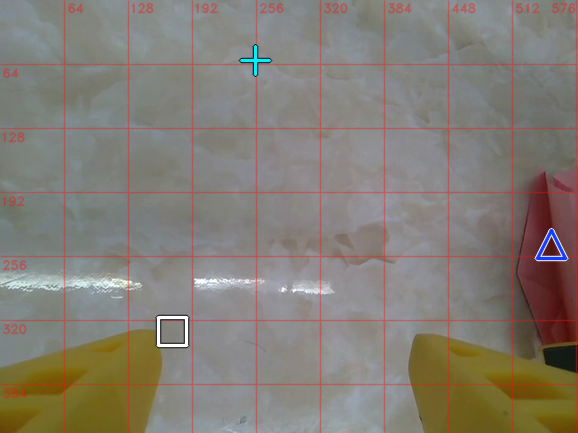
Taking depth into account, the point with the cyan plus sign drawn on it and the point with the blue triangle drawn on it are 10.5 in apart.
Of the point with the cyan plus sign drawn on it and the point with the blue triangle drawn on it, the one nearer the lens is the point with the cyan plus sign drawn on it.
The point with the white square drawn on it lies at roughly 7.5 in from the camera.
